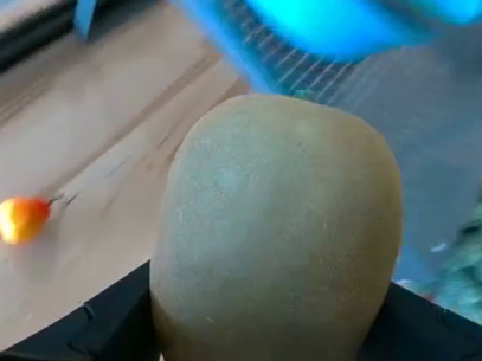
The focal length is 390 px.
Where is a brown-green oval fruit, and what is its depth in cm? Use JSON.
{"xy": [278, 250], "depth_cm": 6.8}
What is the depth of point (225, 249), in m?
0.069
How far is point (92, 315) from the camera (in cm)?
7.1
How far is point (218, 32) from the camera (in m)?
0.227
